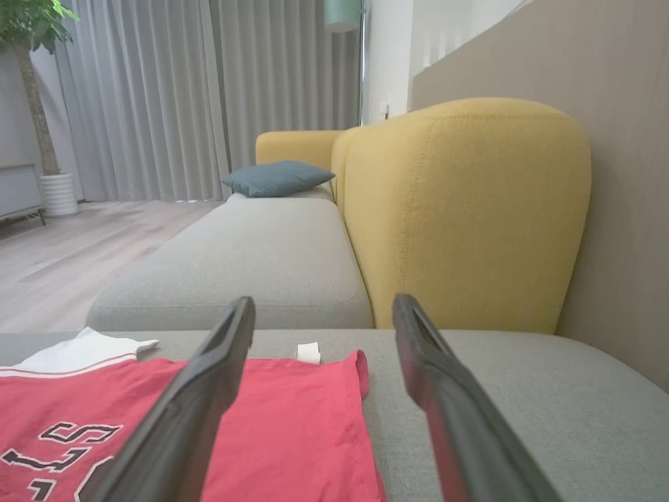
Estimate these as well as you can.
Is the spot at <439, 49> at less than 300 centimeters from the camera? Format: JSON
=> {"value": true}
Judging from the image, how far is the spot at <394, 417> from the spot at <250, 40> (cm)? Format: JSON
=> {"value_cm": 382.8}
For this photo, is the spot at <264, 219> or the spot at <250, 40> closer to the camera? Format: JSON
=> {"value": "spot at <264, 219>"}
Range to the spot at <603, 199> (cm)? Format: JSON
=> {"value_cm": 54.7}
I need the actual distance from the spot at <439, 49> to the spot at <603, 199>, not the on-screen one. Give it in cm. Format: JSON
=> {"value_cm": 137.4}
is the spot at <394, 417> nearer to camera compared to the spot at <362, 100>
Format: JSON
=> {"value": true}
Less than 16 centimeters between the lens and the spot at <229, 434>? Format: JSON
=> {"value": false}
